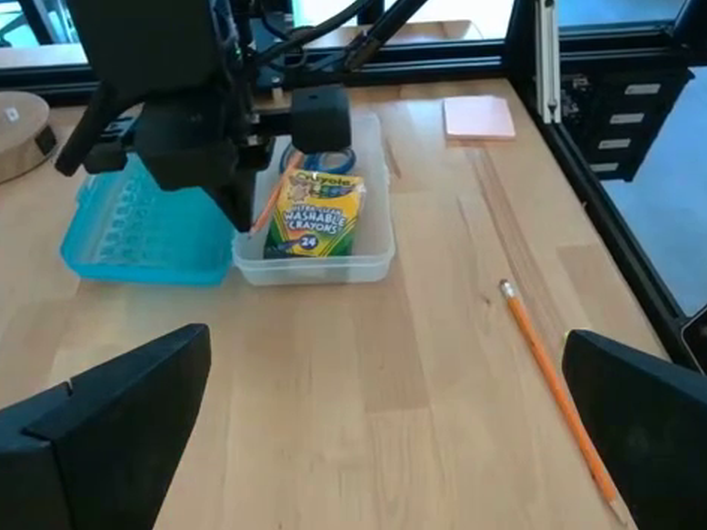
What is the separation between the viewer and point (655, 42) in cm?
65.1

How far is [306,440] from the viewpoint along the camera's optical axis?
326 millimetres

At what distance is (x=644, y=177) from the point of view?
1.751 metres

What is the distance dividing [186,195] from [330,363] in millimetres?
235

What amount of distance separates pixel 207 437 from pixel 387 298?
0.174m

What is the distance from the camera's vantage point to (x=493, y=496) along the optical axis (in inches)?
11.92

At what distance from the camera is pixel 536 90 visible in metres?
0.578

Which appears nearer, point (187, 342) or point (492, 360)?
point (187, 342)

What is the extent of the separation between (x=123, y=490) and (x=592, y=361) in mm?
88

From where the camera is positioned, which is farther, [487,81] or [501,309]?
[487,81]

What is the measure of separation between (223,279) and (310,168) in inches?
5.96

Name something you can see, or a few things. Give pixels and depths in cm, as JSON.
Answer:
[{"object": "orange pencil", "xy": [271, 201], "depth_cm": 44.1}]

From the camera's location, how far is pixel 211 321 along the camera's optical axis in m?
0.390

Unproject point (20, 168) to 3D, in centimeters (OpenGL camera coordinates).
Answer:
(-35.8, 10.4, -51.0)

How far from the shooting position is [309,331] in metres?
0.383

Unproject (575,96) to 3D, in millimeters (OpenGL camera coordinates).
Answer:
(306, 232, -670)

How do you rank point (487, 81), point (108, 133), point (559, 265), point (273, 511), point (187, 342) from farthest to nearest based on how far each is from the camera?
point (487, 81)
point (559, 265)
point (108, 133)
point (273, 511)
point (187, 342)

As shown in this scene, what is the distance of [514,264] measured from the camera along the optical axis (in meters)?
0.429
